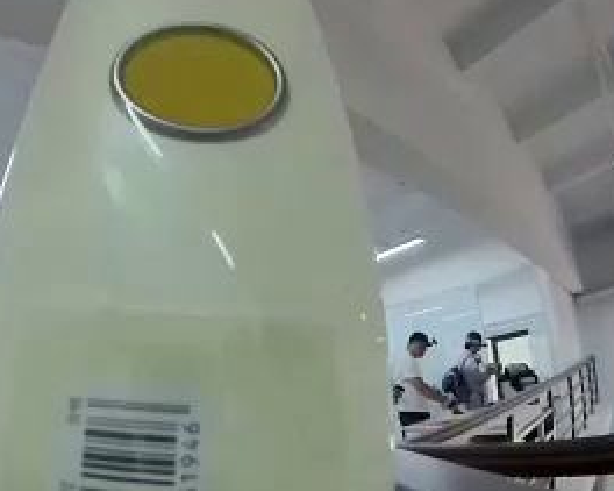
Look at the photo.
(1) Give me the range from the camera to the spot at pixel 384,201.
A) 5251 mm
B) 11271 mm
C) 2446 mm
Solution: A) 5251 mm
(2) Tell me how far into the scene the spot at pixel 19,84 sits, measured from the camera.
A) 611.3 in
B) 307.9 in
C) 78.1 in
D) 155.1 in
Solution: C) 78.1 in
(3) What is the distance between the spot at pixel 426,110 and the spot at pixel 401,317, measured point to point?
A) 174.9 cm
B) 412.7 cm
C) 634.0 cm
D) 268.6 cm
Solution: B) 412.7 cm
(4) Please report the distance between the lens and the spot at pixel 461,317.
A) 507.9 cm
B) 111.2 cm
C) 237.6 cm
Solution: A) 507.9 cm
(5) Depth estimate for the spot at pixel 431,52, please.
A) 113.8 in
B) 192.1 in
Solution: A) 113.8 in
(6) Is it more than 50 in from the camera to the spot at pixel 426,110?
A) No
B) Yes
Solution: B) Yes
